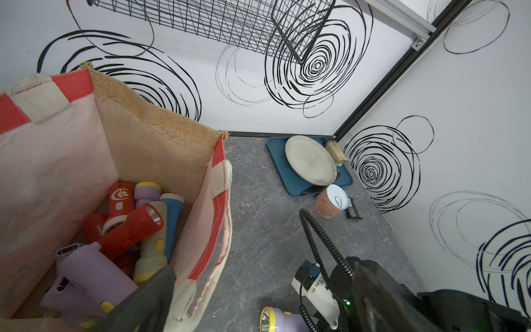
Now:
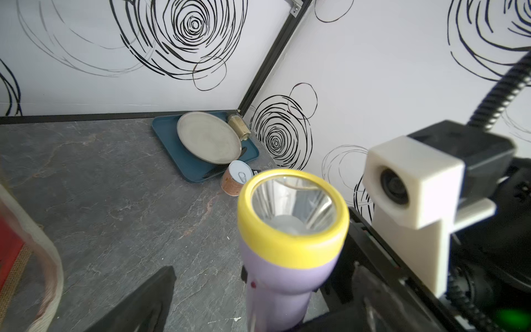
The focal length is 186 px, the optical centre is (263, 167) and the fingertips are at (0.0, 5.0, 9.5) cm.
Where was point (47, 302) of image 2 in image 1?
[215, 265]
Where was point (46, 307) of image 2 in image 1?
[214, 269]
